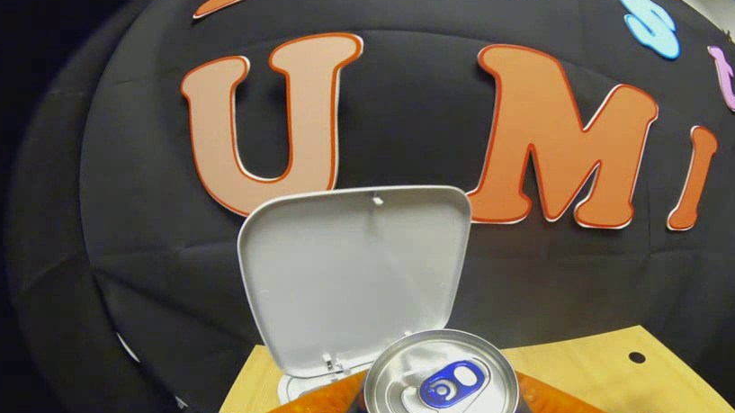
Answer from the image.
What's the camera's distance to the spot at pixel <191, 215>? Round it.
About 45cm.
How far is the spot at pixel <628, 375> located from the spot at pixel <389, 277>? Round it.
About 69cm.
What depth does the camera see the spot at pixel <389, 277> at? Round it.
About 25cm.
